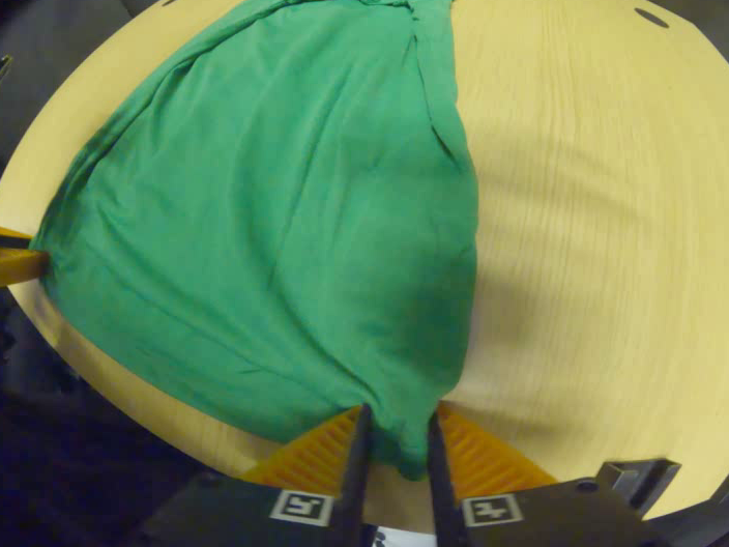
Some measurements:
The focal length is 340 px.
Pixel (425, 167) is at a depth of 14.7 centimeters.
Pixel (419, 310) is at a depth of 13.3 centimeters.
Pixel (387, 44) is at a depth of 17.6 centimeters.
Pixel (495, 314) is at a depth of 12.9 centimeters.
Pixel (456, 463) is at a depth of 8.9 centimeters.
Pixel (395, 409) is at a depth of 12.6 centimeters.
